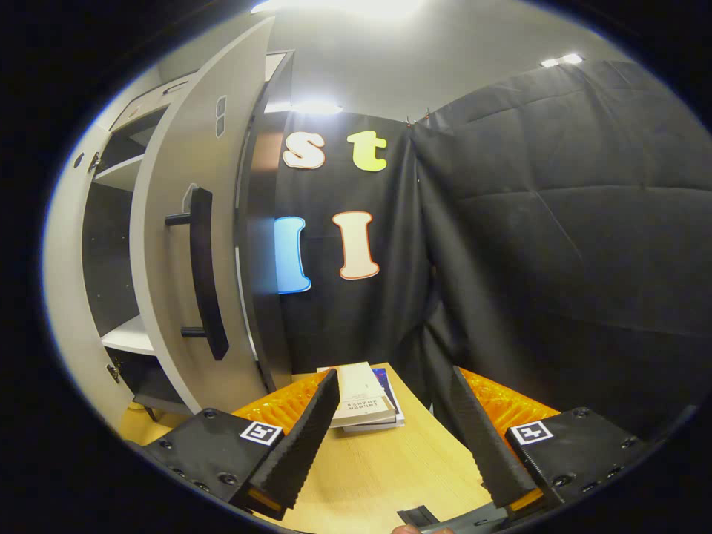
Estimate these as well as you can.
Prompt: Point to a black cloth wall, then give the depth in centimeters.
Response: (572,245), 40 cm

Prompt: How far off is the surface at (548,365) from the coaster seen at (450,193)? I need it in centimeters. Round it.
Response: I don't see any coaster in this image.

